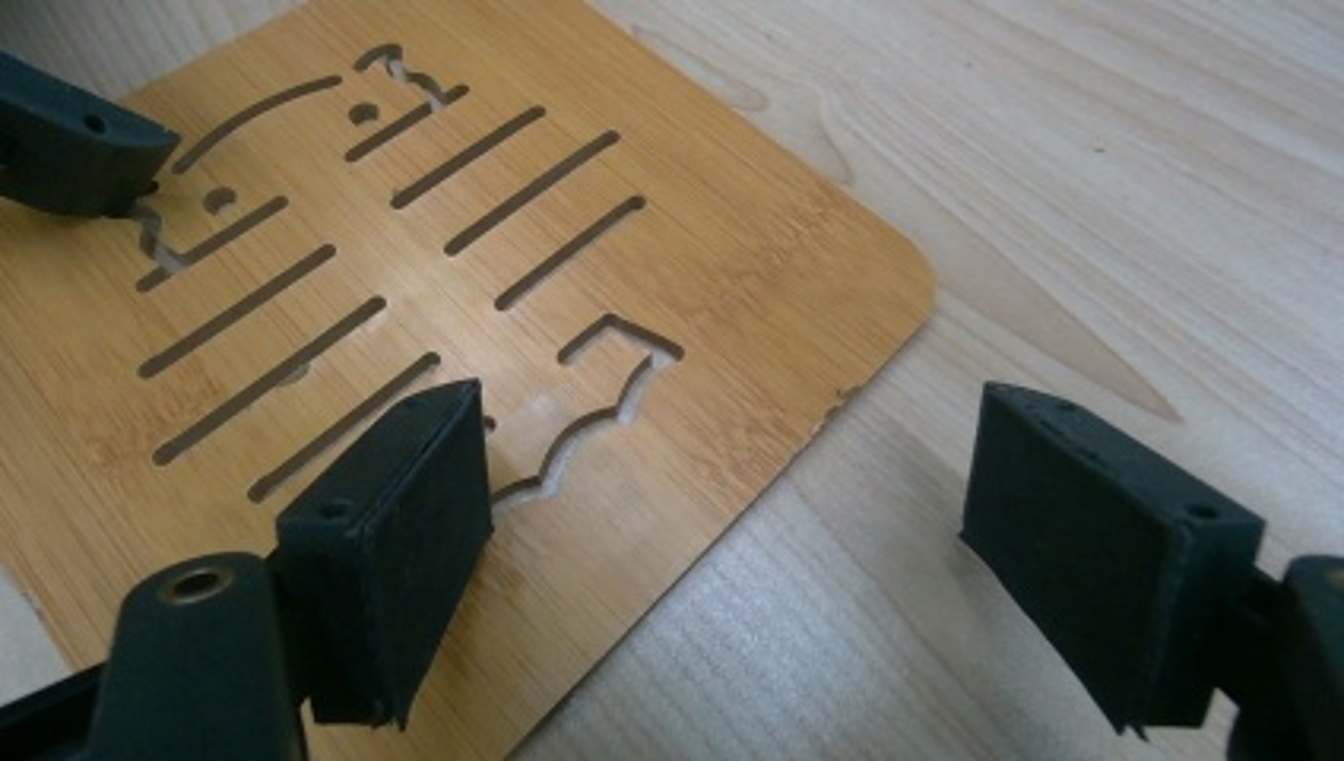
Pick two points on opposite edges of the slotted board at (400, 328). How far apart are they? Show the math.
Actual span ~ 14.3 cm
Endpoints: (78, 665), (657, 61)
Span in the image = sqrt((657 - 78)**2 + (665 - 61)**2) = 837 px
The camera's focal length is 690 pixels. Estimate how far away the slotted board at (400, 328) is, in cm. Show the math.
Depth = focal length * actual span / span in the image = 690 * 14.3 / 837 = 11.8 cm
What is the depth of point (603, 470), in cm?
11.0
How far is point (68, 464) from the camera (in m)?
0.107
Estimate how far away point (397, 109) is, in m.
0.139
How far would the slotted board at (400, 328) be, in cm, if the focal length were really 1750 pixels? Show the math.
Depth = focal length * actual span / span in the image = 1750 * 14.3 / 837 = 29.9 cm
